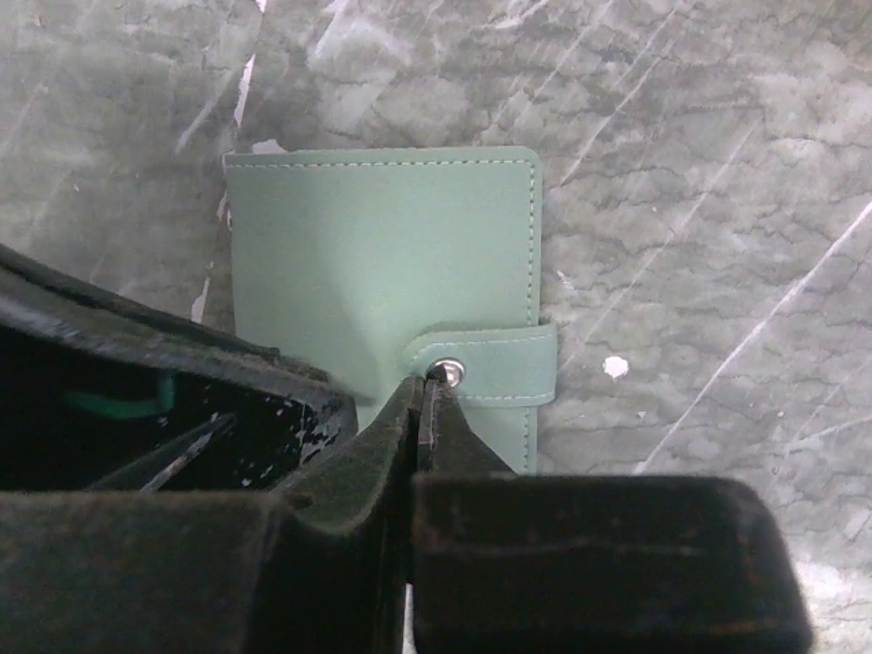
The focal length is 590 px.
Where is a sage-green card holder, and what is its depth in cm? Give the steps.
Pixel: (386, 237)
Edges: (234, 316), (537, 308)
Size in pixels = √((537 - 234)² + (316 - 308)²) = 303 px
Actual size ≈ 7.8 cm
Distance = focal length × actual size / size in pixels = 590 × 7.8 / 303 = 15.2 cm
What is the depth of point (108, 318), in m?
0.088
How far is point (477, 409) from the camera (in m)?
0.160
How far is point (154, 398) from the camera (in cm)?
9.8
